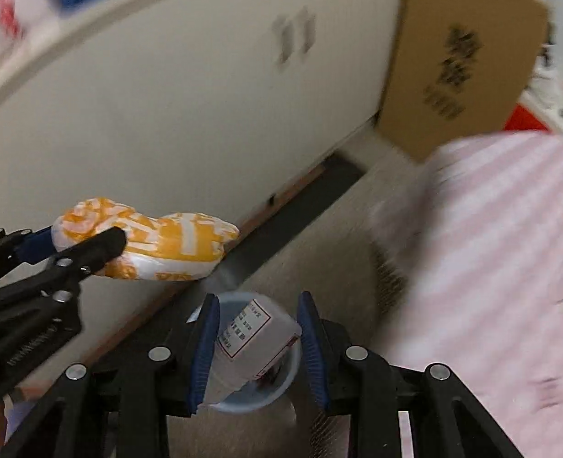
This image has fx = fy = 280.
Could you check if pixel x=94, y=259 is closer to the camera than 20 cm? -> Yes.
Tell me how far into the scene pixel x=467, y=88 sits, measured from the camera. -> 67.9 cm.
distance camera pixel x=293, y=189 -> 99.9 cm.
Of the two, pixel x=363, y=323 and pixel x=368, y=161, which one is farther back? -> Pixel x=368, y=161.
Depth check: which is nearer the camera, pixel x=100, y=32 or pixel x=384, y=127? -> Pixel x=100, y=32.
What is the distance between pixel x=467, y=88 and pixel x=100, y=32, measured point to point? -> 95.8 cm.
